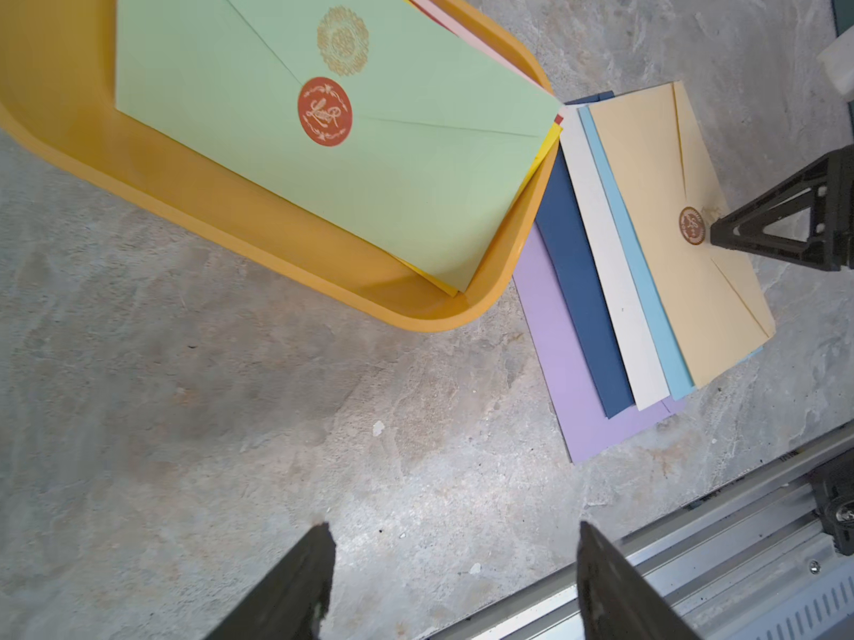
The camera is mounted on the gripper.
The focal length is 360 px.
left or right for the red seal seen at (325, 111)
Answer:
left
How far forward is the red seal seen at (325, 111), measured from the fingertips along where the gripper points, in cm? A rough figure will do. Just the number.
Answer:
16
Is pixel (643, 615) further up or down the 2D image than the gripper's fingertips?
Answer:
down
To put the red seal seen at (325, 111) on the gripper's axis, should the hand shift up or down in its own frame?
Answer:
up
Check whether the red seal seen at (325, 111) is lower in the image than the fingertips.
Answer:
no
